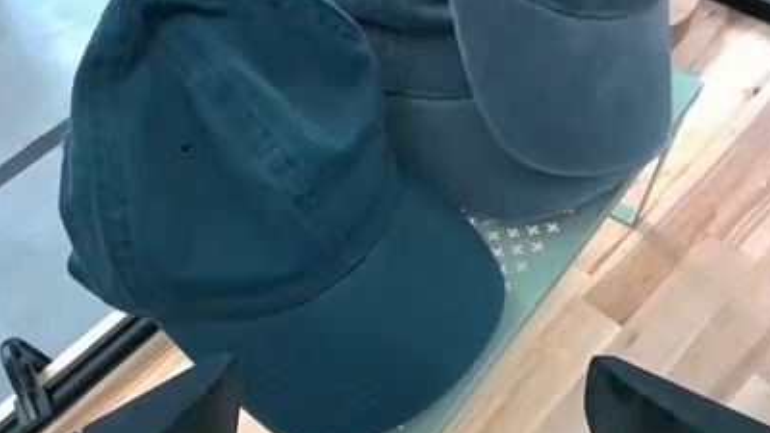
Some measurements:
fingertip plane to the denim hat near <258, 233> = 16.3 cm
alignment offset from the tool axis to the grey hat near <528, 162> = right 8.3 cm and up 0.2 cm
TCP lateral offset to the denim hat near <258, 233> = left 5.2 cm
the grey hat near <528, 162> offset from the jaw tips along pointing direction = 24.2 cm
